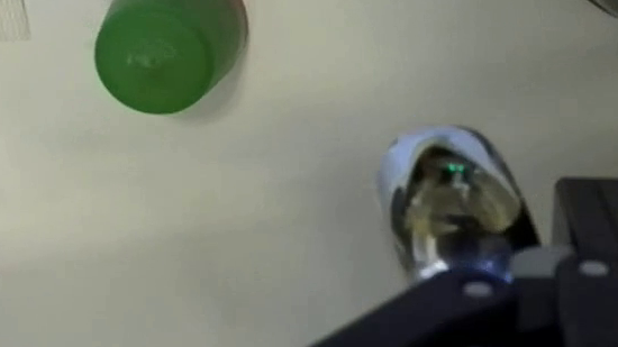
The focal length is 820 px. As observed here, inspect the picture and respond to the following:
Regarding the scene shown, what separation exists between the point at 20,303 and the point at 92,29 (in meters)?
0.171

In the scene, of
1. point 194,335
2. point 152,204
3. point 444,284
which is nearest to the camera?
point 444,284

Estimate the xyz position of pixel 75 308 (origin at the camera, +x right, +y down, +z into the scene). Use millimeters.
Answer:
(-136, 80, 521)

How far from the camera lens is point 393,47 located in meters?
0.520

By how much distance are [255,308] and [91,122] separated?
0.524ft

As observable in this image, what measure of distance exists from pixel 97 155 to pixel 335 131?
0.151 meters

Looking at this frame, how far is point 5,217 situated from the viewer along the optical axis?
1.856 feet

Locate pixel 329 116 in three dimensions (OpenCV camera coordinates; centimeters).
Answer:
(1.4, -3.7, 53.8)

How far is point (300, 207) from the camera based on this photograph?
1.828 ft

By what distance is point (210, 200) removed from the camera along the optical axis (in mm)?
560

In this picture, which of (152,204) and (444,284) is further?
(152,204)

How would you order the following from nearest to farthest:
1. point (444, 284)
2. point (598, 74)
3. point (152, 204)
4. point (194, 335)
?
point (444, 284)
point (194, 335)
point (598, 74)
point (152, 204)

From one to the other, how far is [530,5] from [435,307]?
429mm

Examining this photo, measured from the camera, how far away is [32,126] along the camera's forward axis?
544 mm

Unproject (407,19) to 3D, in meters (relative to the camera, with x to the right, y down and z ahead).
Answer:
(0.062, -0.097, 0.512)

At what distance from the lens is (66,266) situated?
560mm

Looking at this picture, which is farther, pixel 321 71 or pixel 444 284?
pixel 321 71

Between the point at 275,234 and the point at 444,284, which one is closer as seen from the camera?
the point at 444,284

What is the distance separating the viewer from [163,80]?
0.424 meters

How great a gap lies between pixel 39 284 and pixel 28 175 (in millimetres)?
69

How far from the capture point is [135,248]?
563 mm

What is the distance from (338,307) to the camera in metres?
0.479

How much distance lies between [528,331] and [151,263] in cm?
44.9
